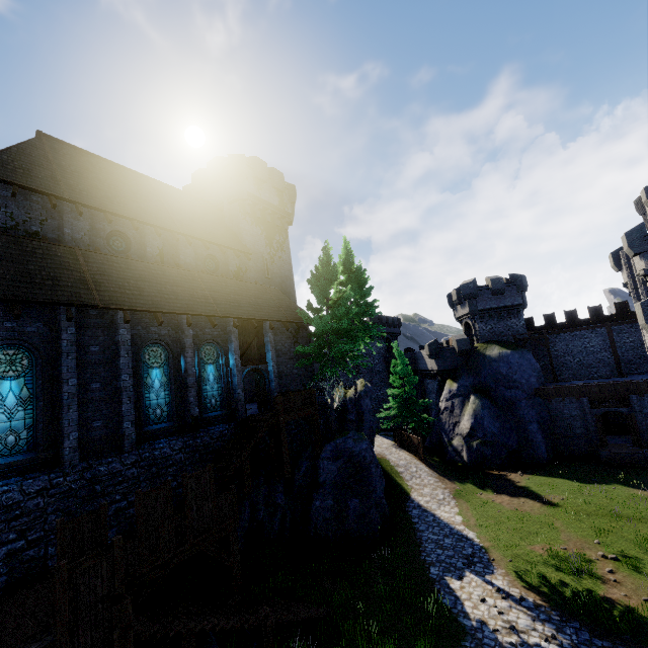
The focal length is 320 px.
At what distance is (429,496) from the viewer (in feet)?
76.1

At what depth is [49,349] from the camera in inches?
473

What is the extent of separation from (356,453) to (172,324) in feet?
40.5

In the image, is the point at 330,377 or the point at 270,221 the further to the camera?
the point at 270,221

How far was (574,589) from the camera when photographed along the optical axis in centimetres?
1324

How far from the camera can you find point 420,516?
20938 mm

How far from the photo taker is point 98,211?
17.0 m

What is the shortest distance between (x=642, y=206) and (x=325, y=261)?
36.5 m

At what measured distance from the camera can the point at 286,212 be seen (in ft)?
99.6

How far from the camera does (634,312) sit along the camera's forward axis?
31.8 metres

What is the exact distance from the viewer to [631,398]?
2572 cm

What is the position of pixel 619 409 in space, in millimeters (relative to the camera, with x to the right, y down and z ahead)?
(23827, 6907, 26156)

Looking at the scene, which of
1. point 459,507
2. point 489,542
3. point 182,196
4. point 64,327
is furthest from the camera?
point 182,196

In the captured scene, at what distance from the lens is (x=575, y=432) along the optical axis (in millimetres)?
27641

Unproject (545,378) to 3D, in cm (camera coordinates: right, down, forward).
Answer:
(2373, 581, 3475)

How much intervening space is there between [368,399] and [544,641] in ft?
52.3

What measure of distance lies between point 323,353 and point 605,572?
56.6ft

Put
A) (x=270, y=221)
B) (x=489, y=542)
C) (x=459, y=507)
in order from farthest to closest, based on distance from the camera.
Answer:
(x=270, y=221) > (x=459, y=507) > (x=489, y=542)

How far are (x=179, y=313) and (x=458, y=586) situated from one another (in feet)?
58.8

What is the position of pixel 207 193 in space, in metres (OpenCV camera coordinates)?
(-10.14, -11.28, 28.09)

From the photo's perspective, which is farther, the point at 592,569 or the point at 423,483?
the point at 423,483

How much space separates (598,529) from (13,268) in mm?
29391

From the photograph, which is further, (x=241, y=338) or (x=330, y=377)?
(x=330, y=377)
